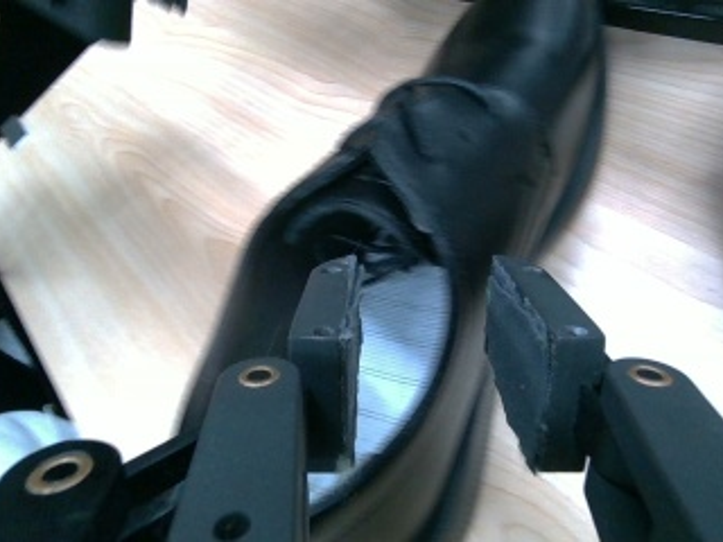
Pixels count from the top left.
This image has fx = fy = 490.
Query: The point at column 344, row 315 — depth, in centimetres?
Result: 7.8 centimetres.
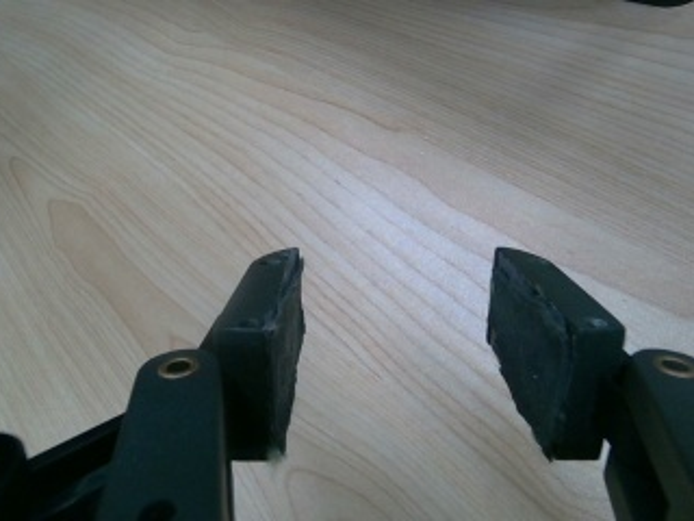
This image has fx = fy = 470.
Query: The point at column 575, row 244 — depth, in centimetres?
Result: 15.8 centimetres.
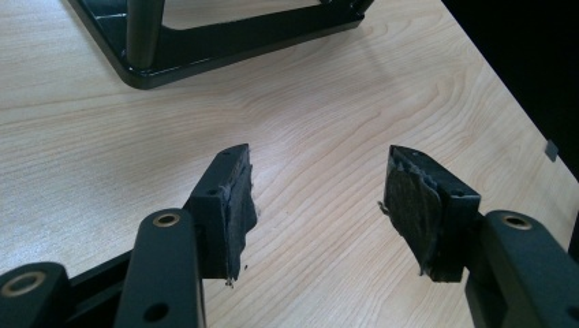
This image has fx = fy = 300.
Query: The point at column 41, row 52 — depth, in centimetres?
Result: 16.5 centimetres.
